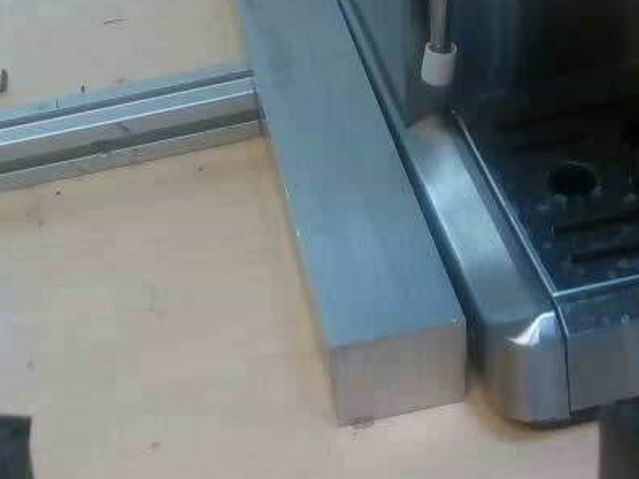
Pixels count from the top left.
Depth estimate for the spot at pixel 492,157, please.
40.0 centimeters from the camera.
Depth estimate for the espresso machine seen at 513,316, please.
34.6 centimeters from the camera.
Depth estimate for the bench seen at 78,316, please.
43.2 centimeters from the camera.
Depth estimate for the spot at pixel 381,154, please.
41.5 centimeters from the camera.
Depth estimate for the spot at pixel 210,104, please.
49.4 centimeters from the camera.
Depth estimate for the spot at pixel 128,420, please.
39.1 centimeters from the camera.
